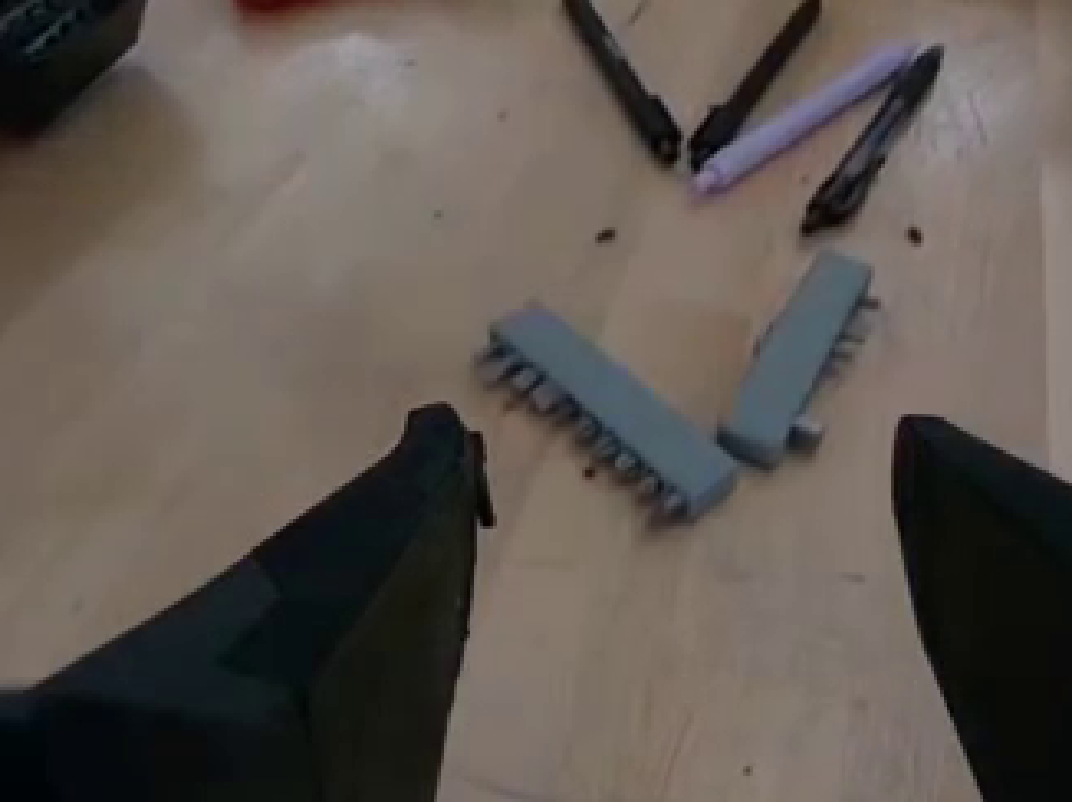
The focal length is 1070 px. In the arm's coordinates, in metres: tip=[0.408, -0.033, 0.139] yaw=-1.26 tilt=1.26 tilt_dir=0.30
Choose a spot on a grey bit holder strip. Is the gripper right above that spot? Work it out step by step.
Grey bit holder strip: pixel (636, 435)
Where the gripper would land: below the picture
Error right in the picture: about 0.009 m
Error up in the picture: about 0.121 m
Picture right, in the arm's axes = (cos(yaw), sin(yaw)) = (cos(-1.26), sin(-1.26)) = (0.306, -0.952)
Picture up, in the arm's axes = (-sin(yaw), cos(yaw)) = (0.952, 0.306)
Move = error right * picture right + error up * picture up = 0.009 * (0.306, -0.952) + 0.121 * (0.952, 0.306) = (0.118, 0.028) m
Goal = tip + move = (0.408, -0.033) + (0.118, 0.028) = (0.526, -0.005) m
Length of the move = sqrt(0.118^2 + 0.028^2) = 0.121 m
Lined up (within 0.02 m)? 0.121 >= 0.02, so no
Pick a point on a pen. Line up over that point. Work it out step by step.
Pen: pixel (646, 106)
Where the gripper would land: below the picture
Error right in the picture: about 0.017 m
Error up in the picture: about 0.280 m
Picture right, in the arm's axes = (cos(yaw), sin(yaw)) = (cos(-1.26), sin(-1.26)) = (0.306, -0.952)
Picture up, in the arm's axes = (-sin(yaw), cos(yaw)) = (0.952, 0.306)
Move = error right * picture right + error up * picture up = 0.017 * (0.306, -0.952) + 0.280 * (0.952, 0.306) = (0.272, 0.069) m
Goal = tip + move = (0.408, -0.033) + (0.272, 0.069) = (0.680, 0.036) m
Length of the move = sqrt(0.272^2 + 0.069^2) = 0.281 m
Already lined up (within 0.02 m)? 0.281 >= 0.02, so no
